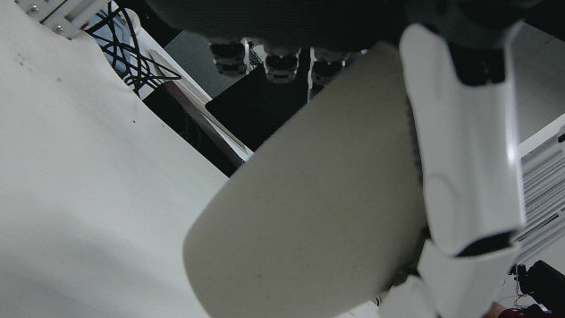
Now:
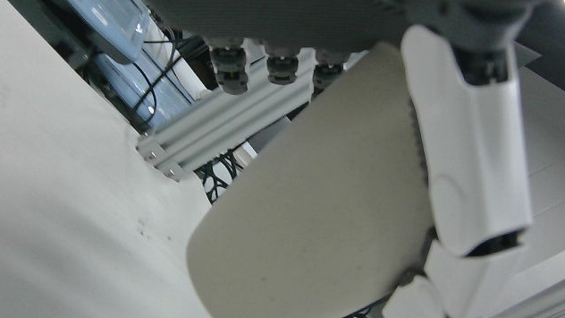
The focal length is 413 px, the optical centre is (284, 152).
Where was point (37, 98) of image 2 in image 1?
out of view
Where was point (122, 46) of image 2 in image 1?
out of view
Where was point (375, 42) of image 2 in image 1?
on the gripper
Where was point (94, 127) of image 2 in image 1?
out of view
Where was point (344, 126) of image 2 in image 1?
moved
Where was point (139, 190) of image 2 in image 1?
[18, 34]
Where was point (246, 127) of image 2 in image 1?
out of view
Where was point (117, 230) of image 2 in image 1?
out of view
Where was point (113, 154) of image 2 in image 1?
out of view
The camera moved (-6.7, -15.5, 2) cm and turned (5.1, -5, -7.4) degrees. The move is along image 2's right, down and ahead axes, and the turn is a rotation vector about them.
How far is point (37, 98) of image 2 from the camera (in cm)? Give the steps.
In image 1: out of view, so can't triangulate
Estimated depth ≈ 36.8 cm
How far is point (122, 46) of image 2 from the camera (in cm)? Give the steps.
In image 1: out of view, so can't triangulate
Estimated depth ≈ 57.1 cm
